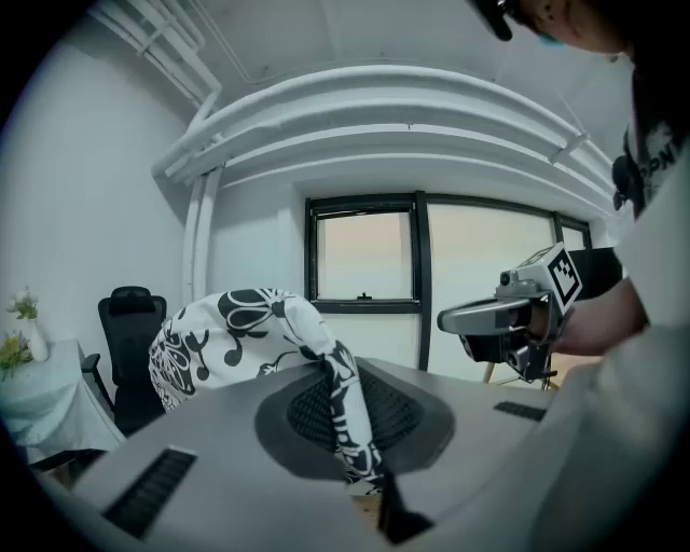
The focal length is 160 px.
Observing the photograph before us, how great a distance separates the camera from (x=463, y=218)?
1.153 metres

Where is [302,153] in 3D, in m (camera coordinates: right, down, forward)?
(-0.319, -0.909, 1.022)

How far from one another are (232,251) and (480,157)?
2051 mm

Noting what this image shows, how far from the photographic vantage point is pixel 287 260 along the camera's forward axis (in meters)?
1.036

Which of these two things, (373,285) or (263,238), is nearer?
(263,238)

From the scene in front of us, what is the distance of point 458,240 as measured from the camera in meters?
1.158

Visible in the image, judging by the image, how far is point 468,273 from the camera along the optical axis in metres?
1.140

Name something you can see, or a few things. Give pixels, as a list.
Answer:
- fabric (346, 422)

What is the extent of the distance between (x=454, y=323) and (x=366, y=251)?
1.187 metres

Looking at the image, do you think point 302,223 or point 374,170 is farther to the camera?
point 302,223

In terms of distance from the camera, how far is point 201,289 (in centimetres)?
93.0

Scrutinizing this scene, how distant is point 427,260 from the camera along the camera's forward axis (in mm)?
1126

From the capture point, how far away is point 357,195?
1254mm

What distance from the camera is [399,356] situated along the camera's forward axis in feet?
4.007

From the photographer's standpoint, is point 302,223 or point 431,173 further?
point 302,223

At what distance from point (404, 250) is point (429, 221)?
0.314 metres

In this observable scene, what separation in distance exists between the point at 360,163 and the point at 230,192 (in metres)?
1.123

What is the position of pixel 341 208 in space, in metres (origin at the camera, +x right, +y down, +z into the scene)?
(-0.034, -0.542, 1.253)
